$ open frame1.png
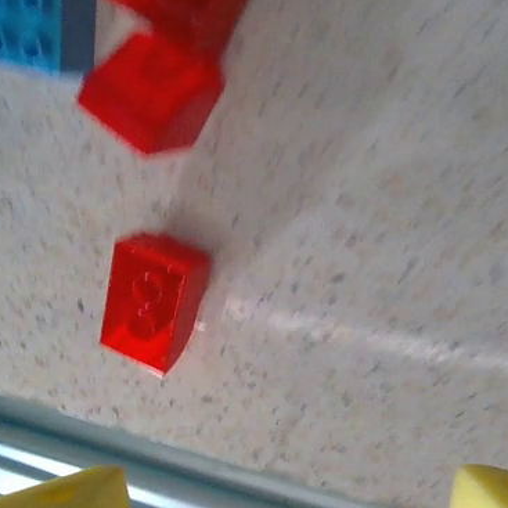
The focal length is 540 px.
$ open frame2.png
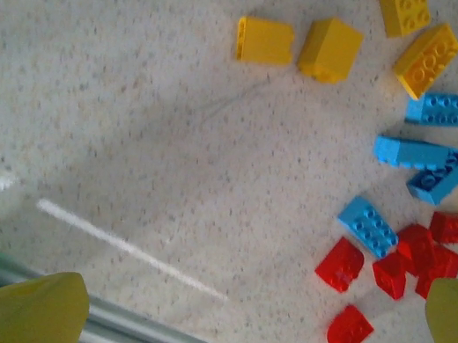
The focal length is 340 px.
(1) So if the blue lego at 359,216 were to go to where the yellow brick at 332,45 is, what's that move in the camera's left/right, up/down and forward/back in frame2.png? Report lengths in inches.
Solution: left: 1.7, up: 5.5 and back: 2.7
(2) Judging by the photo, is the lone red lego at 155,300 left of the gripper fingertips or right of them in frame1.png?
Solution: left
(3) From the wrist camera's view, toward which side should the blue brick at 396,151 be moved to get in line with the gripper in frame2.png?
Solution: left
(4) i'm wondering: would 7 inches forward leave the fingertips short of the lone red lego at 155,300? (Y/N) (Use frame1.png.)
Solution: N
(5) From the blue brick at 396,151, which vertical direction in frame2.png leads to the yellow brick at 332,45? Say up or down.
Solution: up
